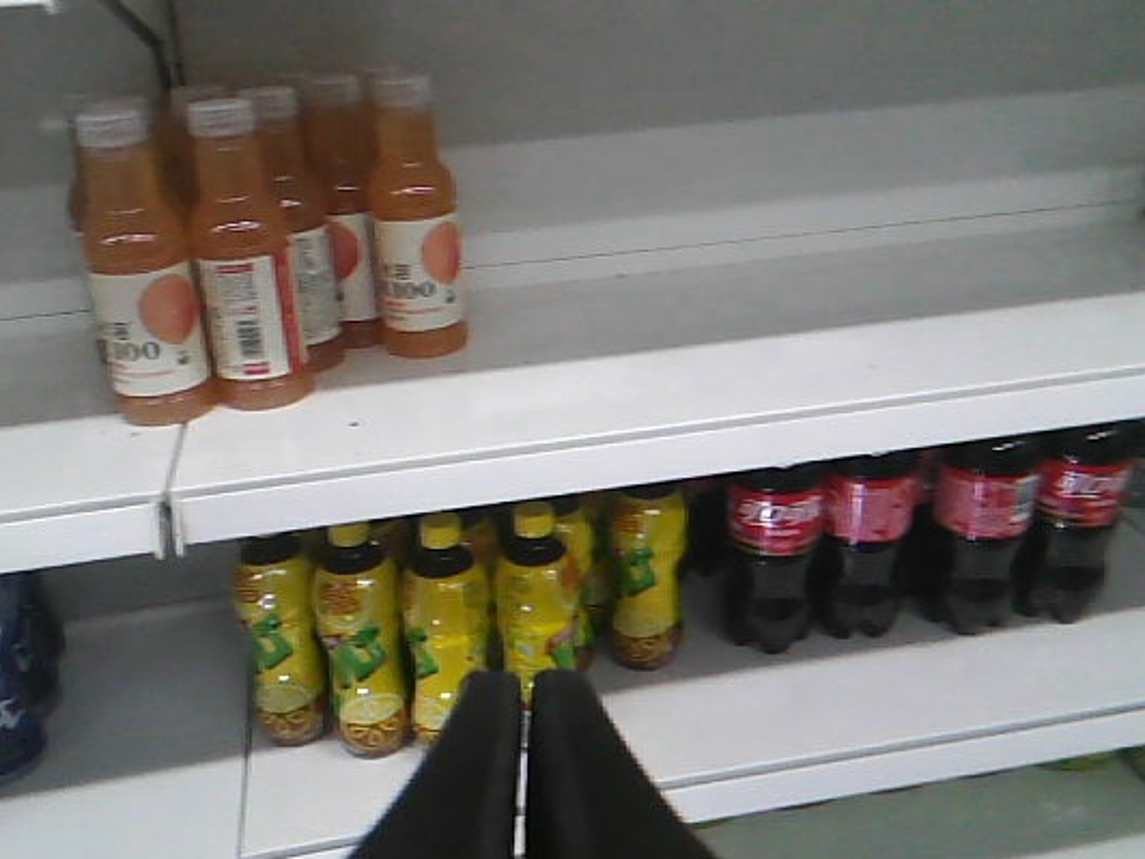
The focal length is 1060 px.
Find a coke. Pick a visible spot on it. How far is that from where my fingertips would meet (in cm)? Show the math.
Where the fingertips would meet: at (525, 747), depth ≈ 12.0 cm
Coke: at (1083, 472), depth ≈ 89.1 cm
Forward = object depth - fingertip depth = 89.1 - 12.0 = 77.1 cm
Right of the fingertips ≈ 46.5 cm
Down from the fingertips ≈ -3.8 cm
Distance = sqrt(forward^2 + right^2 + down^2) = sqrt(77.1^2 + 46.5^2 + (-3.8)^2) = 90.1 cm
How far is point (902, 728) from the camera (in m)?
0.860
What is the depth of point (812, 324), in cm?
83.2
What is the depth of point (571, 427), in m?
0.685
